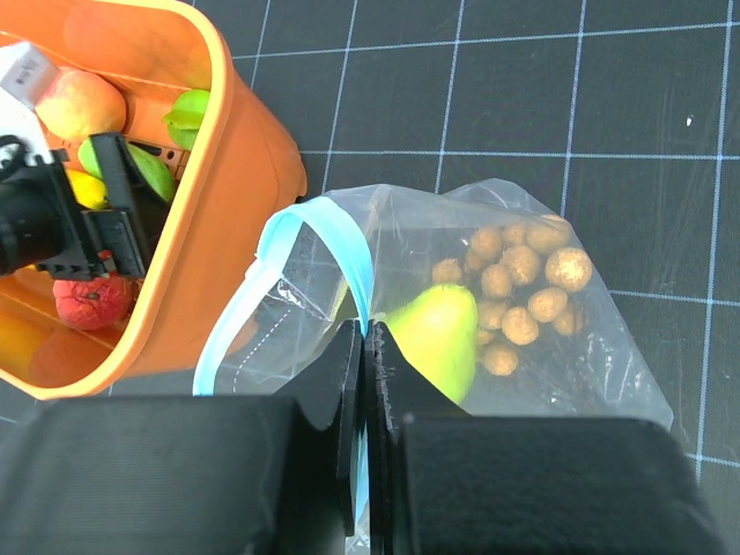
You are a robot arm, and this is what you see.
**Determine the left-right offset of the green toy pear at pixel [435, 328] from the fingertips.**
My estimate is 39 millimetres right.

**Please report the left/right offset of the lemon at pixel [90, 193] from the gripper.**
About 266 millimetres left, I think.

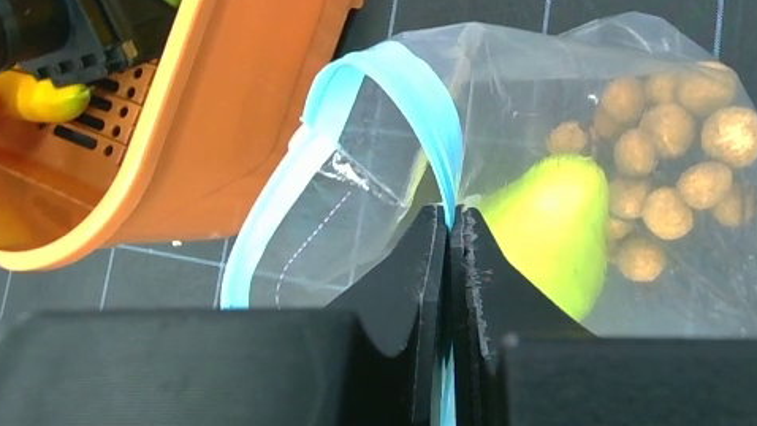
**Determine the left-right offset of the basket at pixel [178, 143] from the fingertips.**
My estimate is 137 millimetres left.

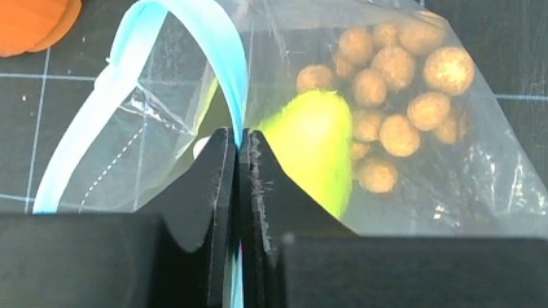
**Determine the left-right offset of the bag at pixel [369, 101] from the fingertips.**
My estimate is 81 millimetres right.

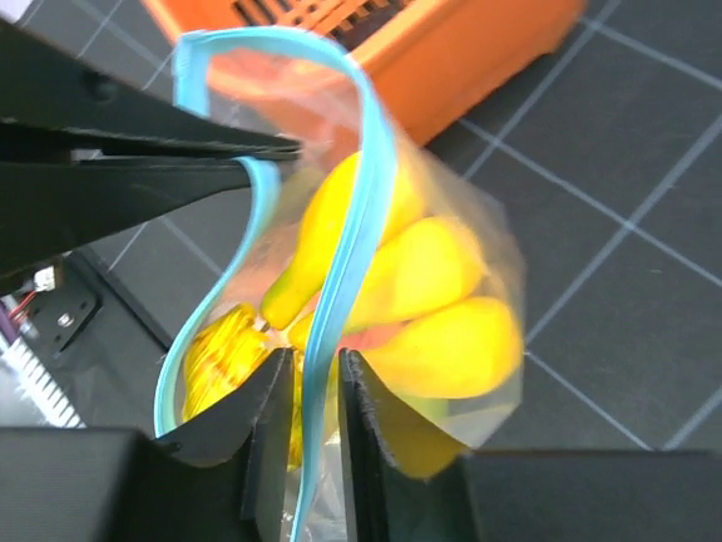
**Determine the left-right offset of the bag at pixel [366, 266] from the fingertips.**
My estimate is 15 millimetres right.

